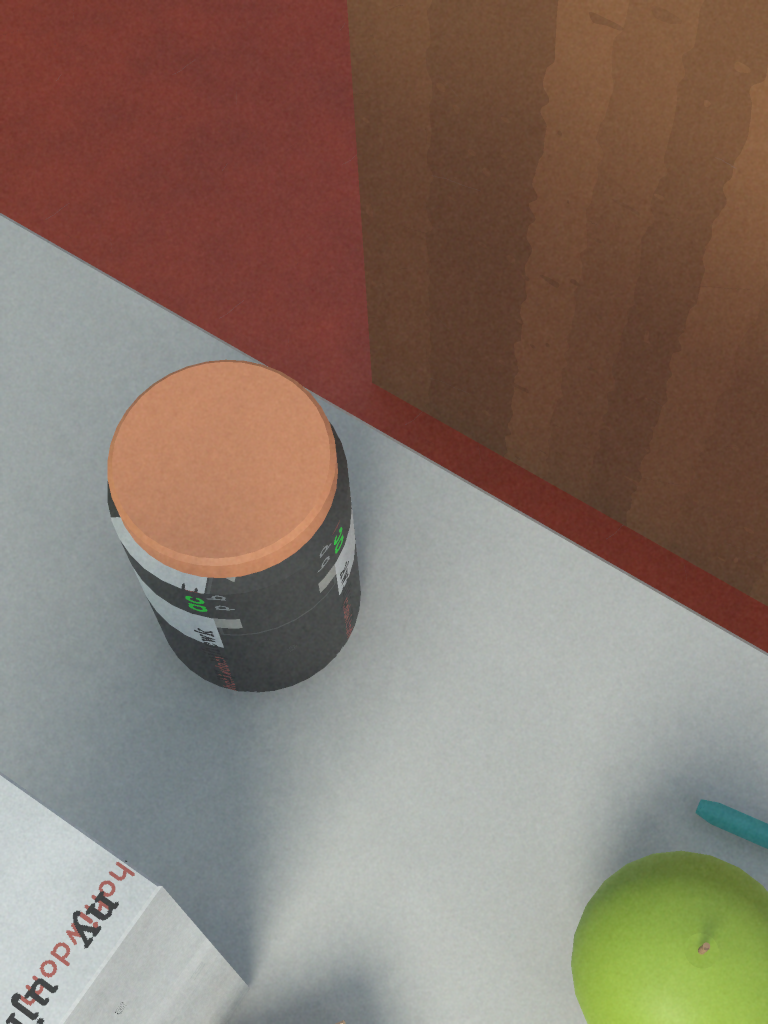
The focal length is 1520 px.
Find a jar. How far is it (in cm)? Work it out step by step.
Pixel: (238, 522)
Edge pixels: (136, 573), (348, 475)
Size in pixels = sqrt((348 - 136)**2 + (573 - 475)**2) = 234 px
True size ~ 8.3 cm
Distance = focal length * true size / size in pixels = 1520 * 8.3 / 234 = 53.9 cm
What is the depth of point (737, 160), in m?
0.963
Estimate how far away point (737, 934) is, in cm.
52.2
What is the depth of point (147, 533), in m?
0.517
